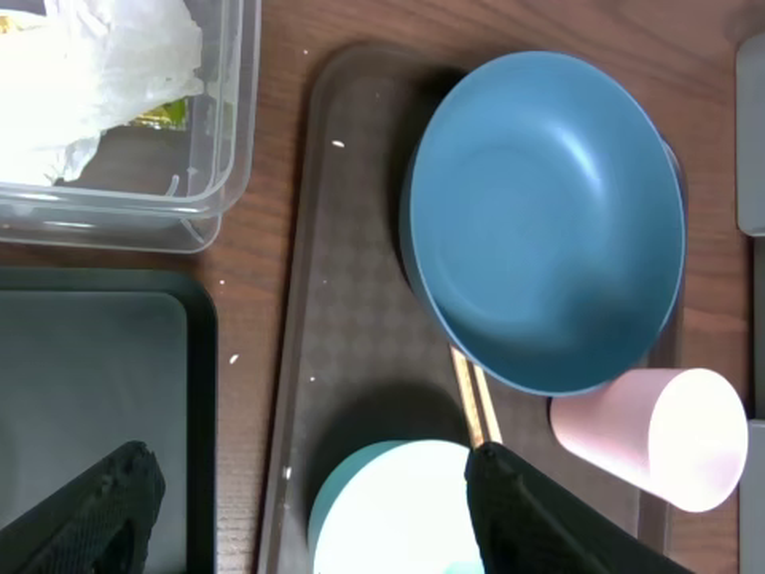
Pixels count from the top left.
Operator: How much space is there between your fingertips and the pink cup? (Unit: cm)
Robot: 25.4
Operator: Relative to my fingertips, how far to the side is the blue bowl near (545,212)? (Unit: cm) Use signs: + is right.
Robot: 16.3
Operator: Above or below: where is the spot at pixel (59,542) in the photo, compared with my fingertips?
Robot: below
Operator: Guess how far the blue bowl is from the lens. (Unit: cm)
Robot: 35.7
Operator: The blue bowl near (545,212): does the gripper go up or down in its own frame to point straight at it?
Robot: down
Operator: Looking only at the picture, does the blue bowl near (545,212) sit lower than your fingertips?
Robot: no
